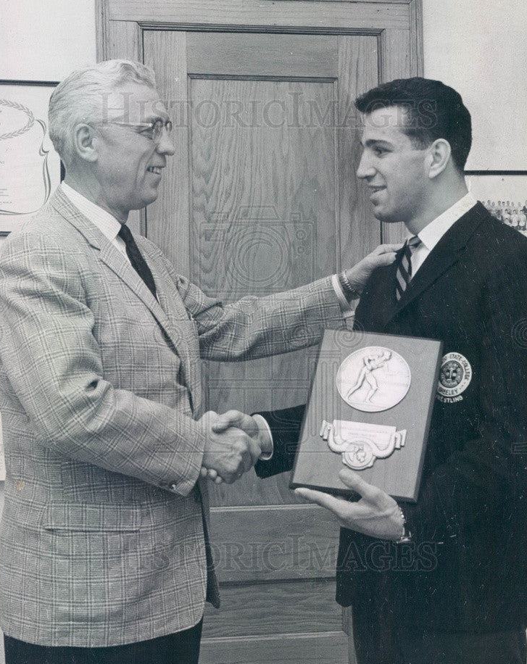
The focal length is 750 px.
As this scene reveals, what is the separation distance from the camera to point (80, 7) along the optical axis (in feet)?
6.32

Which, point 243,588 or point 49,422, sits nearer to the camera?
point 49,422

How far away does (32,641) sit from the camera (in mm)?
1744

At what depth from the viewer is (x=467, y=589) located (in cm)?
190

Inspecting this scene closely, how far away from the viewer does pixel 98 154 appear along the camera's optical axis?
1.82m

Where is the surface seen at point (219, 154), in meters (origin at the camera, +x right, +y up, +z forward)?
(-0.11, 0.46, 1.95)

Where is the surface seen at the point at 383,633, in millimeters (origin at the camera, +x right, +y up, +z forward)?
(310, -778, 1927)

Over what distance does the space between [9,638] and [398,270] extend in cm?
132

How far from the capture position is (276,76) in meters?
1.95

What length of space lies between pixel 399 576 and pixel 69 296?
1.08 m

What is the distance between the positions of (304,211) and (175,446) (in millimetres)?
694

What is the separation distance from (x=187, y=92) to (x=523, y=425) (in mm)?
1204

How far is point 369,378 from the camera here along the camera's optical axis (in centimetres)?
183

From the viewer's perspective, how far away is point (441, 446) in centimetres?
186

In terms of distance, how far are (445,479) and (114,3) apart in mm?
1470

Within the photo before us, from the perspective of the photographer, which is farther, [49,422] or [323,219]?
[323,219]

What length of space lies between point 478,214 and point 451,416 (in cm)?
52

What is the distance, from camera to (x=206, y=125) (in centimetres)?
194

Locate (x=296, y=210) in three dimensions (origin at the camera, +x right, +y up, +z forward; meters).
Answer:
(0.08, 0.32, 1.95)

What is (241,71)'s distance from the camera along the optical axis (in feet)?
6.40
